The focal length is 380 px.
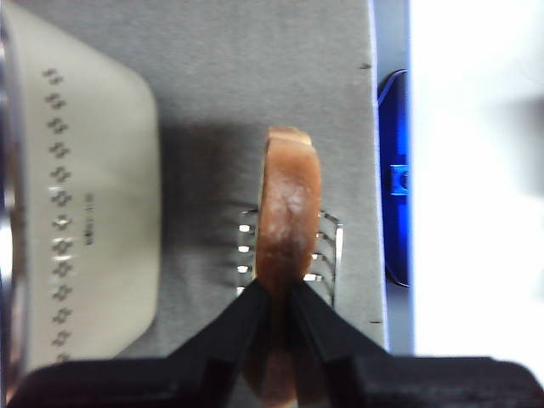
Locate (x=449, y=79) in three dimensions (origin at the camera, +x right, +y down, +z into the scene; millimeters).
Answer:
(142, -104, 323)

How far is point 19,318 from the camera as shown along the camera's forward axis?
0.194 m

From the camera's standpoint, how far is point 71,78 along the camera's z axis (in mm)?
228

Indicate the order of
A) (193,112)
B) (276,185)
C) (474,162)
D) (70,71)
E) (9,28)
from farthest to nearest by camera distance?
(193,112) → (474,162) → (70,71) → (9,28) → (276,185)

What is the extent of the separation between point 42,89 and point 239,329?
18.5 centimetres

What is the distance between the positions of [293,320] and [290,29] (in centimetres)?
29.6

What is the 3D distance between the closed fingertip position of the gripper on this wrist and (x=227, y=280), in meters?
0.235

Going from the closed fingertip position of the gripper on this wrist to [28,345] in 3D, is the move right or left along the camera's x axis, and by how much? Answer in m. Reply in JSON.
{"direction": "left", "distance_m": 0.129}

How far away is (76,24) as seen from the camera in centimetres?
36.1

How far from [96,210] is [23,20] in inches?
4.40

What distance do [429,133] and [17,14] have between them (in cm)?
29.5

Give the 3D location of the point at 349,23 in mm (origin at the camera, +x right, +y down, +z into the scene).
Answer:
(61, -154, 329)

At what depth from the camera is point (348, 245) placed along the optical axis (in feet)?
1.121

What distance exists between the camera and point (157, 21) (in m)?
0.351

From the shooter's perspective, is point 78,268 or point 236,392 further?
point 78,268

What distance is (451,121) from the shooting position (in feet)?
1.064

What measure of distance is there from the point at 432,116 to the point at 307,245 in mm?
261

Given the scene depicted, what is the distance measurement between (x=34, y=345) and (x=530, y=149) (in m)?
0.373

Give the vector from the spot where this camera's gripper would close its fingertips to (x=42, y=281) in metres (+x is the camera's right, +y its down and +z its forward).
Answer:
(-0.125, 0.014, 0.073)

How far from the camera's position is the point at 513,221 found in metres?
0.323

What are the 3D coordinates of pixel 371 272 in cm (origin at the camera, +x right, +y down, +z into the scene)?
(8.2, 6.0, 34.0)

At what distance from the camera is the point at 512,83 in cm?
31.6

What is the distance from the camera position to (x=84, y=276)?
9.44 inches

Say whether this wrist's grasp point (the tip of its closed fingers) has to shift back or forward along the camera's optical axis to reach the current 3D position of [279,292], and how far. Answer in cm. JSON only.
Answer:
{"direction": "back", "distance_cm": 2.0}

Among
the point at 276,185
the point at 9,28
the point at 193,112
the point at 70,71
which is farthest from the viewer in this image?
the point at 193,112

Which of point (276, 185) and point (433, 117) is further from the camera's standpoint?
point (433, 117)

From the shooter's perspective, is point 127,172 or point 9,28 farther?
point 127,172
